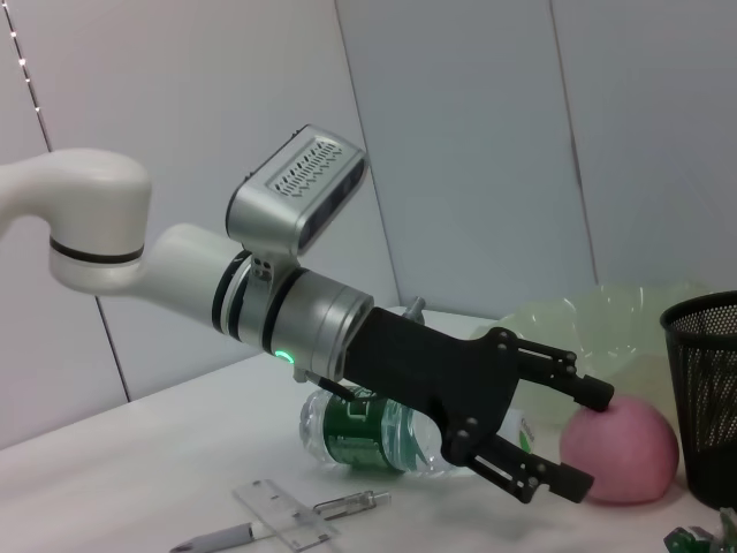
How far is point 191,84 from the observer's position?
0.869 meters

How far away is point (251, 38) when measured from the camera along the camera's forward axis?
0.905m

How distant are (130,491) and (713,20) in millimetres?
592

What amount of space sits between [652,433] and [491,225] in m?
0.437

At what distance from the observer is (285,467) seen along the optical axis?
57.1 cm

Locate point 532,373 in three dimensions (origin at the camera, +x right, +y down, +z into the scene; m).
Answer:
(0.091, 0.056, 0.407)

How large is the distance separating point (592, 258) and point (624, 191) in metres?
0.083

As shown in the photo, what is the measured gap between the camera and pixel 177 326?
2.899 ft

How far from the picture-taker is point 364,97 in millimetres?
964

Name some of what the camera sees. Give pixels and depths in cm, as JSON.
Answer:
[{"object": "peach", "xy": [618, 451], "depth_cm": 39.9}]

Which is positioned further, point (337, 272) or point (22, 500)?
point (337, 272)

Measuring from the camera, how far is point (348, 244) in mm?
1002

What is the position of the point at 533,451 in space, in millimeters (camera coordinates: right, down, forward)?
(114, 124, 505)

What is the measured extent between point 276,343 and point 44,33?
0.579 meters

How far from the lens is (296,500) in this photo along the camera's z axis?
0.500 meters

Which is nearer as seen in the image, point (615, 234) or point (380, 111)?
point (615, 234)

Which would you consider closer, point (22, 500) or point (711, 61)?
point (711, 61)

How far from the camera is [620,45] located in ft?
1.951
